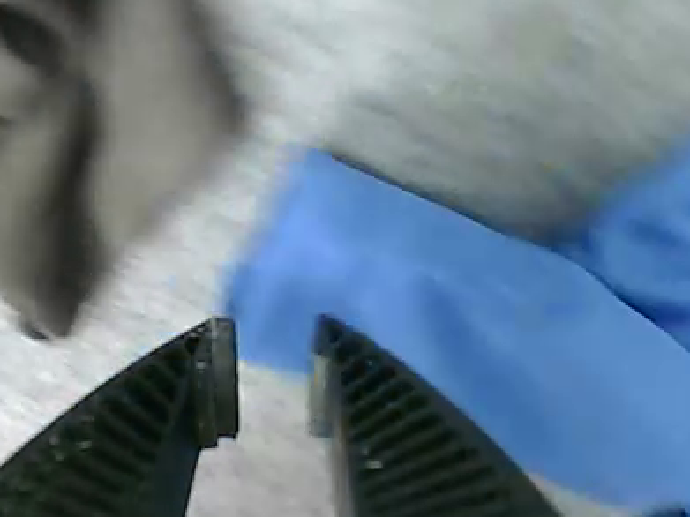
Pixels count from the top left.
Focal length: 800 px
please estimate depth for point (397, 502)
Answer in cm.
Estimated at 9.2 cm.
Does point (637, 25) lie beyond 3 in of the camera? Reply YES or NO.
YES
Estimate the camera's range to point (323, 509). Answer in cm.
24.1 cm from the camera.
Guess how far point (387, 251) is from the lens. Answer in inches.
That's 6.4 in.
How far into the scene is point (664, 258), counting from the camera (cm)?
17.0 cm or so.
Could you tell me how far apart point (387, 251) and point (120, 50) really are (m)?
Best guess: 0.066 m.
